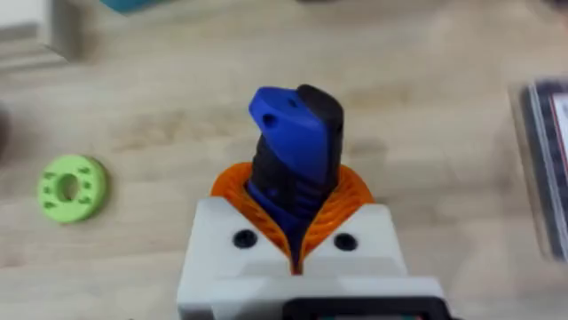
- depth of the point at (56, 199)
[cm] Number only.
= 43.5
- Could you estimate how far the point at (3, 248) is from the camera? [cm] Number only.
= 45.0
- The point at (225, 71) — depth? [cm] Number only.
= 47.3
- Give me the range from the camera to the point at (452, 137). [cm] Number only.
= 41.3
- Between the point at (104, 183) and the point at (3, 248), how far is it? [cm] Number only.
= 16.9
